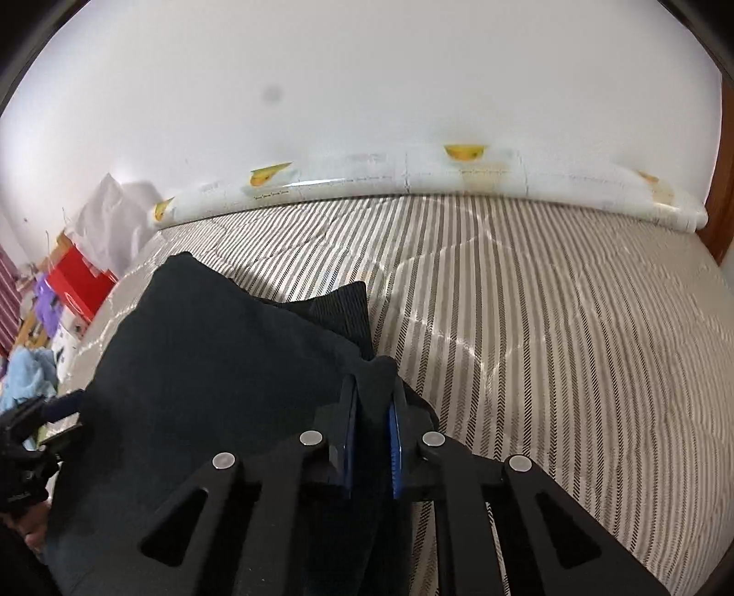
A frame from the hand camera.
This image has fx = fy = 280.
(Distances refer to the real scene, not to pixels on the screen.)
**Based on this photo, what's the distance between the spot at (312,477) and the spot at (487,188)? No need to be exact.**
About 30 centimeters apart.

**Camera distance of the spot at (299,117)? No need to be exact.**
Depth: 30 centimeters.

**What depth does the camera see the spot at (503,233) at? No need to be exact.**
The depth is 23 centimeters.

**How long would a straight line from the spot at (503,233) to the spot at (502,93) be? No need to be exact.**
Close to 18 centimeters.

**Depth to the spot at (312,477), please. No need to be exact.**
That's 6 centimeters.

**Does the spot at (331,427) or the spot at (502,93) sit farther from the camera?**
The spot at (502,93), I'd say.

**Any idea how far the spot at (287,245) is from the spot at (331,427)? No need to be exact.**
Roughly 24 centimeters.

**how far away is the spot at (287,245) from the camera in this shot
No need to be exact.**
Depth: 28 centimeters.

